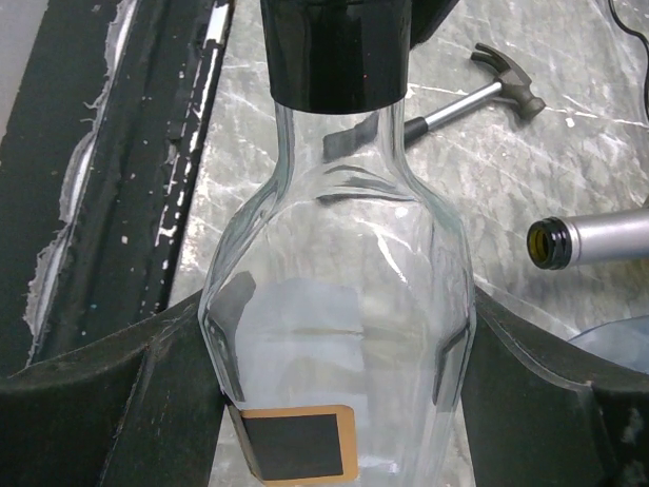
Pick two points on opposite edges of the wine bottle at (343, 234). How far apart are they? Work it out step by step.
Actual size ≈ 5.9 cm
Edges: (222, 234), (464, 234)
Apparent size = 464 - 222 = 242 px
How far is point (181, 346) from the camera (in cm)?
10.2
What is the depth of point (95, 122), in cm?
29.2
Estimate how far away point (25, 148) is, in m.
0.283
